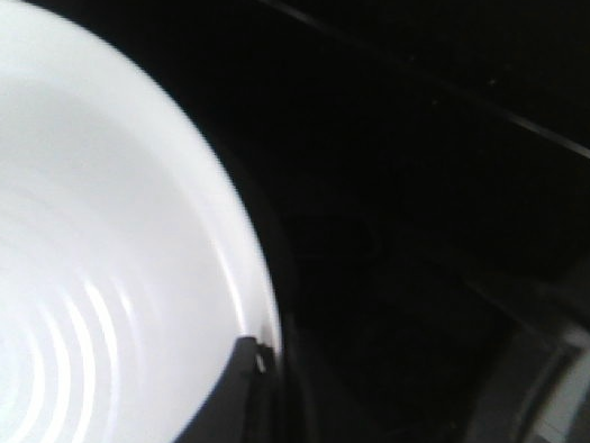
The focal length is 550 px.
I need to know which of the spot at [551, 179] and the spot at [27, 61] is farther from the camera. Answer: In this photo, of the spot at [551, 179] and the spot at [27, 61], the more distant one is the spot at [551, 179].
I need to know which of the spot at [328, 403] and the spot at [221, 121] is farther from the camera. Answer: In this photo, of the spot at [328, 403] and the spot at [221, 121], the more distant one is the spot at [221, 121].
I need to know which of the spot at [144, 89] and the spot at [373, 380] is farther from the camera. Answer: In this photo, of the spot at [144, 89] and the spot at [373, 380], the more distant one is the spot at [373, 380].
Estimate the camera's range to the spot at [562, 401]. Answer: The depth of the spot at [562, 401] is 0.141 m.
Distance of the spot at [328, 403] relative to the spot at [551, 179]? Answer: The direct distance between the spot at [551, 179] and the spot at [328, 403] works out to 0.101 m.
